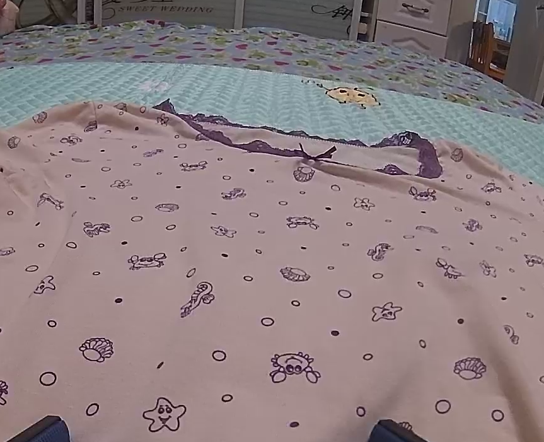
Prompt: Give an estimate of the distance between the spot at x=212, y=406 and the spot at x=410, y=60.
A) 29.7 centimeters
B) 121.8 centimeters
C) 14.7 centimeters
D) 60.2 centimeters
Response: B)

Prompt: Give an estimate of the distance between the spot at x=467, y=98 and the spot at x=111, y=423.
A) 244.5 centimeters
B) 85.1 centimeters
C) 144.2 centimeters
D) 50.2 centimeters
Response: B)

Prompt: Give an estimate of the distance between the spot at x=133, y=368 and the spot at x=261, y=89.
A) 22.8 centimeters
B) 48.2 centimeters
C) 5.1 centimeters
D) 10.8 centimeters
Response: B)

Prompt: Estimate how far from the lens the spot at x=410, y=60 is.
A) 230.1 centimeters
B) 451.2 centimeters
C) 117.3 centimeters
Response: C)

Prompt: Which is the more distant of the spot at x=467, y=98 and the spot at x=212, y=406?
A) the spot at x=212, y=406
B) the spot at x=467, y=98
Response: B)

